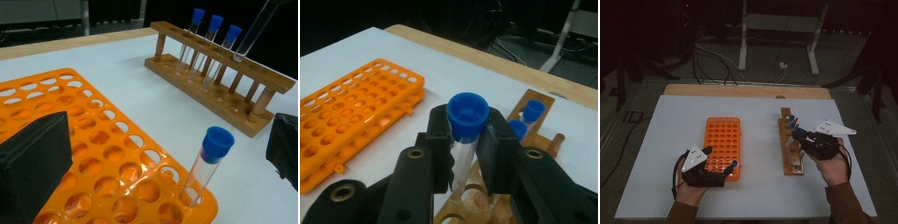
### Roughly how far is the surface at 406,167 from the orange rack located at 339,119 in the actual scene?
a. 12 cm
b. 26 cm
b

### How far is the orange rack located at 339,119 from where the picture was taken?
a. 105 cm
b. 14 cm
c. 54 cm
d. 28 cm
d

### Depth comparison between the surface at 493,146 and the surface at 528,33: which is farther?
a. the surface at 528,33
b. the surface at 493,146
a

